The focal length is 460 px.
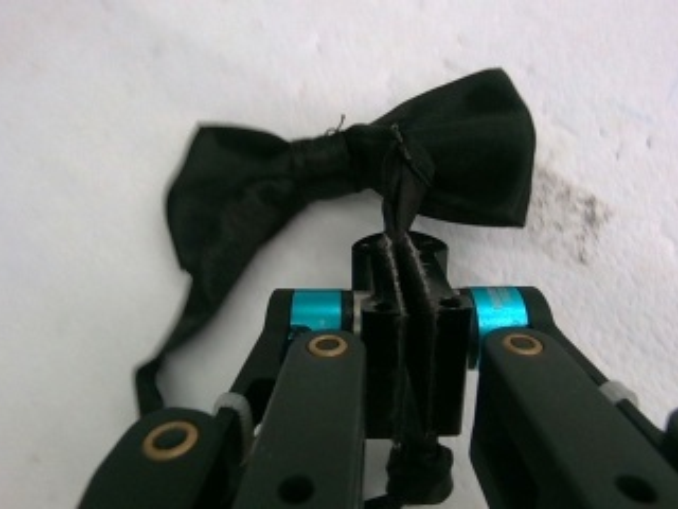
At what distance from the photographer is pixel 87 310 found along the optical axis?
0.136m

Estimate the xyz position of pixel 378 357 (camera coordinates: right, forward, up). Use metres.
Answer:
(0.007, 0.082, -0.018)

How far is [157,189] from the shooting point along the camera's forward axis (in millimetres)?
149

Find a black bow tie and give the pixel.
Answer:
(350, 174)

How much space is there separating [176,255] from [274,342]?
0.069m

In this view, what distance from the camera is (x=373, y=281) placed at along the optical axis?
0.096 metres

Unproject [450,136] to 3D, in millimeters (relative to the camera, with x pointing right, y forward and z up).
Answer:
(26, 106, 27)

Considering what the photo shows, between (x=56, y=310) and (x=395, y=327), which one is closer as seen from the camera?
(x=395, y=327)

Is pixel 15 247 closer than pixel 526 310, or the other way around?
pixel 526 310

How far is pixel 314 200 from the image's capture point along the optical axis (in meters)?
0.130

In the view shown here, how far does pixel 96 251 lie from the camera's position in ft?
0.468

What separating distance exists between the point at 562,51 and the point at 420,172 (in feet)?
0.304

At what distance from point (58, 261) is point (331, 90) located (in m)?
0.103

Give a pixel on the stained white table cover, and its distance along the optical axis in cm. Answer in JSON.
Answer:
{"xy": [58, 94], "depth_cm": 16.5}

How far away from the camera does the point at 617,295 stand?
0.415 feet

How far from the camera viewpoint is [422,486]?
0.086 metres

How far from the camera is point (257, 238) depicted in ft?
0.411

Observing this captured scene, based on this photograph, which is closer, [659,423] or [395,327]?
[395,327]
